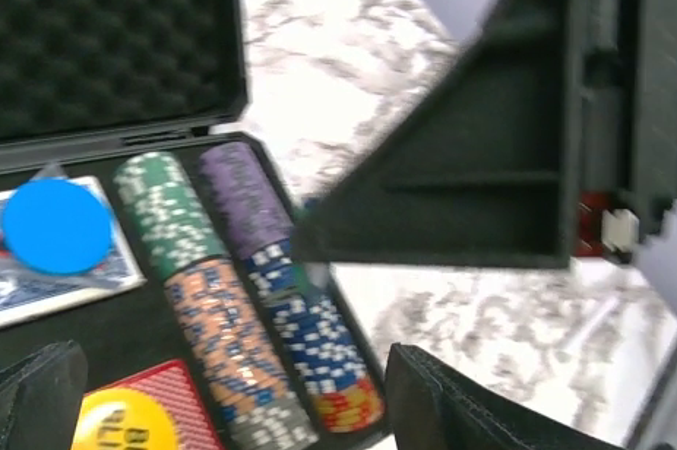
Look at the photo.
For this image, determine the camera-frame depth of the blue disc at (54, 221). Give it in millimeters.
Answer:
About 262 millimeters
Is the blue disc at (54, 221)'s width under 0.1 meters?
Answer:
Yes
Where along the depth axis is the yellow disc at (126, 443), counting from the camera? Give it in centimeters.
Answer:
About 23.4 centimeters
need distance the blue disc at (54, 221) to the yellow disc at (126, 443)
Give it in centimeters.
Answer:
About 10.6 centimeters
